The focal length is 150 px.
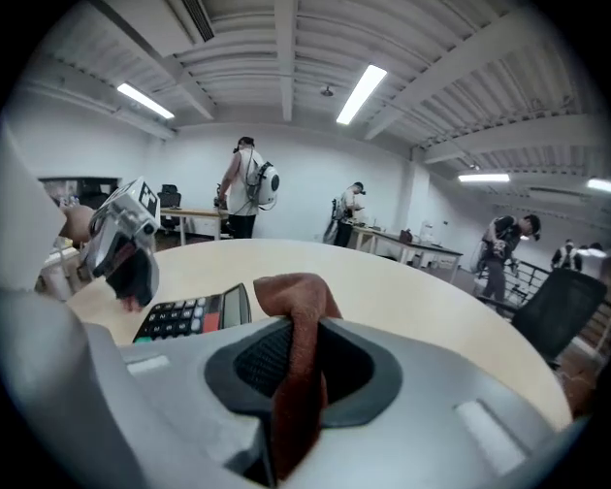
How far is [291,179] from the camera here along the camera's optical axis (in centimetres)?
300.0

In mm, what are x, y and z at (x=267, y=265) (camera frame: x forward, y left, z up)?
(413, 111, -60)

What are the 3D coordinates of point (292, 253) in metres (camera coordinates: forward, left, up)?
(0.542, 0.049, -0.034)

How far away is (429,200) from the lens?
10.630 ft

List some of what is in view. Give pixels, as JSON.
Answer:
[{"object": "calculator", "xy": [194, 313]}, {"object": "cloth", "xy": [297, 317]}]

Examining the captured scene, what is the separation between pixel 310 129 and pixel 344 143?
0.81 m

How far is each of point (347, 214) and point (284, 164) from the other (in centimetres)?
172.8

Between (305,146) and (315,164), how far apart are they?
1.526 feet

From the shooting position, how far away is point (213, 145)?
272.9cm

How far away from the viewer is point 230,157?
111.80 inches

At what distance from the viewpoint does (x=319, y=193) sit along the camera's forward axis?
311.0 centimetres

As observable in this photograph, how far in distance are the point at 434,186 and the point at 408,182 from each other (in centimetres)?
101.0

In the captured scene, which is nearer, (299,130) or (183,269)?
(183,269)

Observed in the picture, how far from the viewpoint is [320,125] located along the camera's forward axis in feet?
8.88

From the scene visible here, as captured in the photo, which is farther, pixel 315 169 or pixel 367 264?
pixel 315 169

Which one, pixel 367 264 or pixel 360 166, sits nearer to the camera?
pixel 367 264

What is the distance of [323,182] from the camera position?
3.06 metres

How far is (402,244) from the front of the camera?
1514 mm
